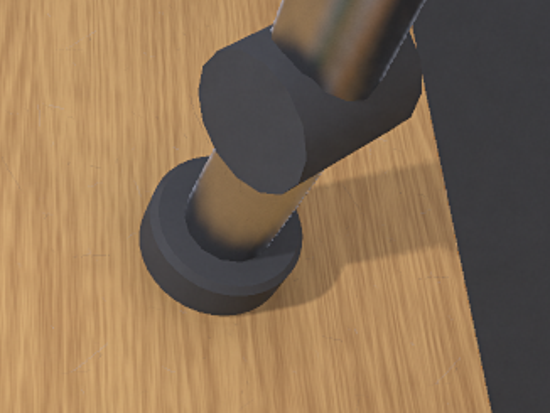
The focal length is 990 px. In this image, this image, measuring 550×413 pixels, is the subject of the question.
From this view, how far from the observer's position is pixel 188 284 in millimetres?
539

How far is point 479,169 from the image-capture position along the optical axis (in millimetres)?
1622

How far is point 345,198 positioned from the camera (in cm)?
64.1

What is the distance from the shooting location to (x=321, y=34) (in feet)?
1.328

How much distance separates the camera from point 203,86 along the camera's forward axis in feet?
1.499

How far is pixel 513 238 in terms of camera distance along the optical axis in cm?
157.3
